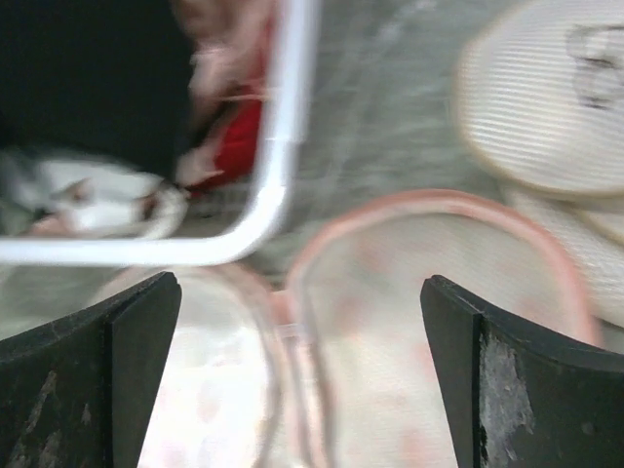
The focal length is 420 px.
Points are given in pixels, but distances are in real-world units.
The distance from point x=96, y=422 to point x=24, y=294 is 34.1 centimetres.
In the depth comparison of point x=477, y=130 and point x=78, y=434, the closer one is point x=78, y=434.
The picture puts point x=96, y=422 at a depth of 9.4 centimetres.
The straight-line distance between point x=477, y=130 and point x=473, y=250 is 7.5 centimetres.
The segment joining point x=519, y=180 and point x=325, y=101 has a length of 15.4 centimetres.
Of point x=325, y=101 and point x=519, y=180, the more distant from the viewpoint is point x=325, y=101.
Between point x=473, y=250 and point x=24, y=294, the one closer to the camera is point x=473, y=250.
